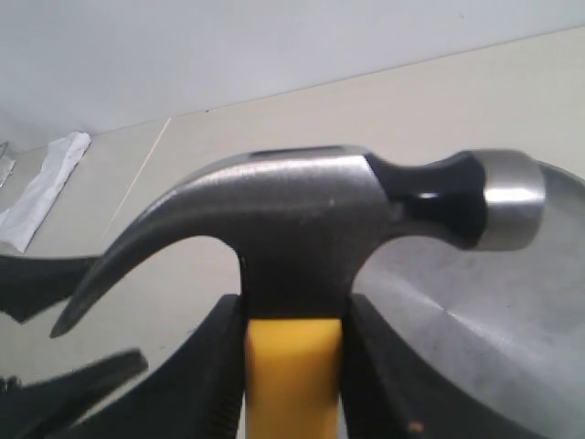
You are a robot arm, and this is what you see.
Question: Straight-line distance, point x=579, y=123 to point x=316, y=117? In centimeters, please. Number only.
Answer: 29.2

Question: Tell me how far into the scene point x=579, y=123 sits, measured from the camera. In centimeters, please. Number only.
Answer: 34.8

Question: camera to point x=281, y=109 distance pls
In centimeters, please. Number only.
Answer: 62.8

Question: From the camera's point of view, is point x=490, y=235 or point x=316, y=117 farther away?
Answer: point x=316, y=117

